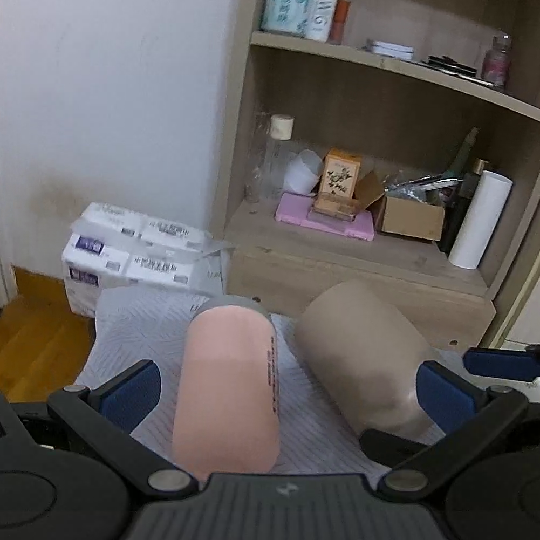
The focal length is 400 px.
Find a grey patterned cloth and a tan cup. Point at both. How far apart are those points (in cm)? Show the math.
Grey patterned cloth: at (142, 326), depth ≈ 31.0 cm
Tan cup: at (361, 363), depth ≈ 24.0 cm
Offset across the image ≈ 16.3 cm
Depth offset = 31.0 − 24.0 = 7.0 cm
Distance = √(offset across the image² + depth offset²) = √(16.3² + 7.0²) = 17.7 cm
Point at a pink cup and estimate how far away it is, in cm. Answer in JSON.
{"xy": [229, 390], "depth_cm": 20.6}
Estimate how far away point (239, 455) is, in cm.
18.9
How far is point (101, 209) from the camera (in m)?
0.820
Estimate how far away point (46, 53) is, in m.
0.814
